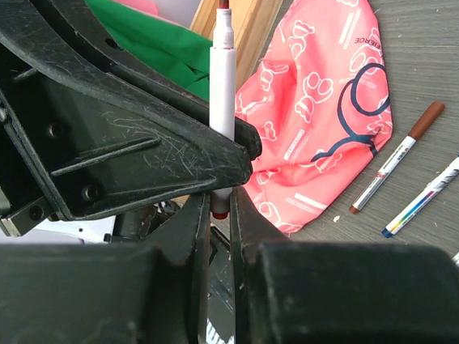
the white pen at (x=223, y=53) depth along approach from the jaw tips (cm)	1
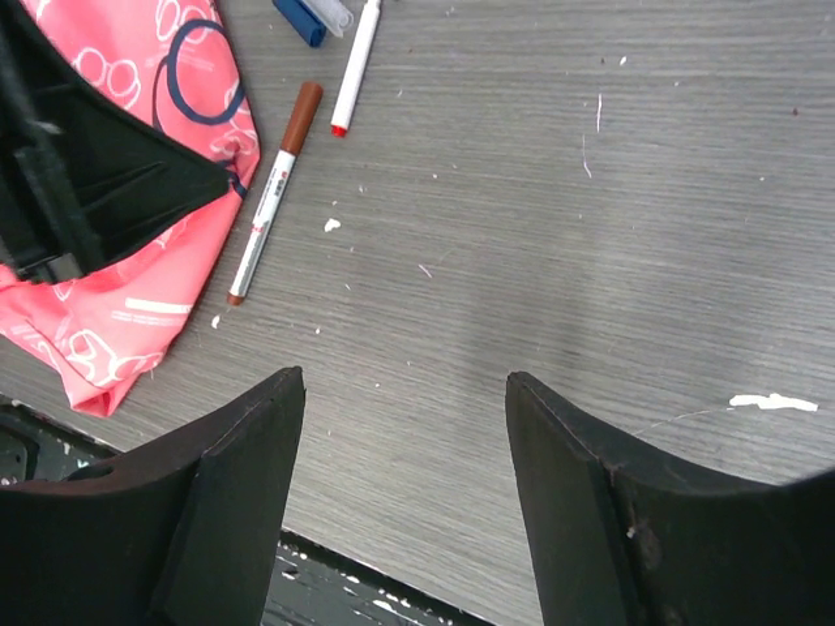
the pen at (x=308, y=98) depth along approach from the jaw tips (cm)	20
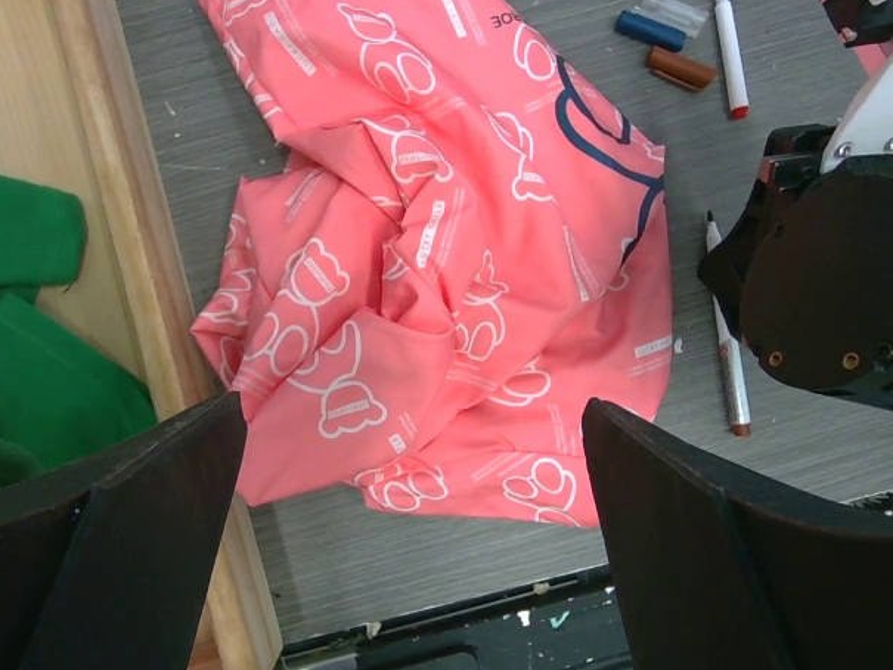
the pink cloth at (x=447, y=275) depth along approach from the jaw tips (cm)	11
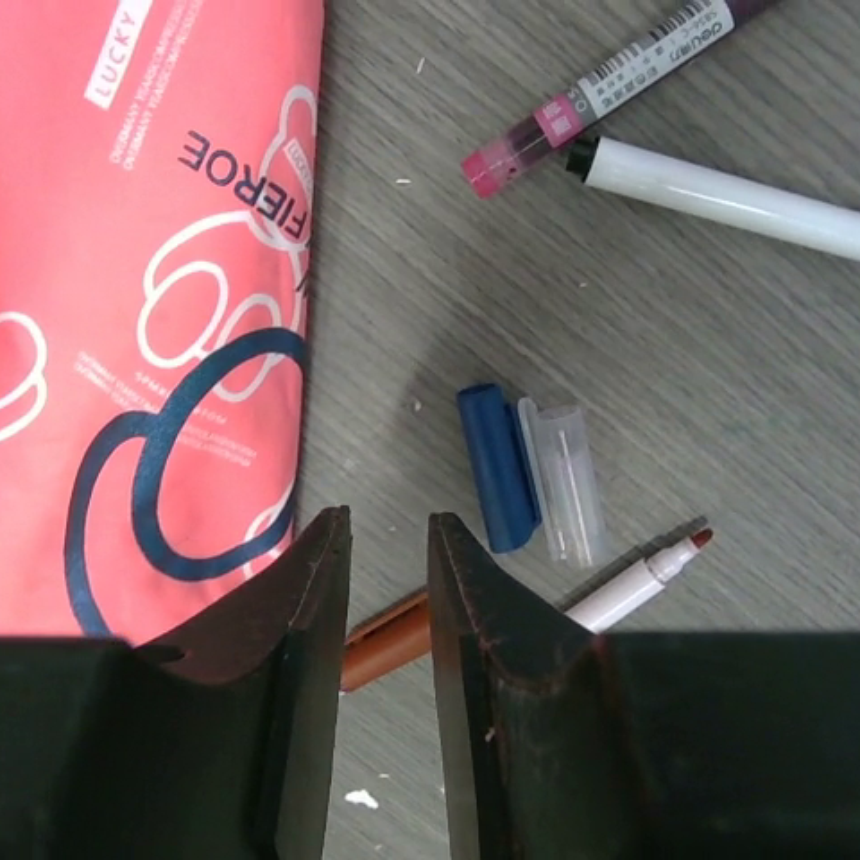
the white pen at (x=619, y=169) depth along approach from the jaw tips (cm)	6
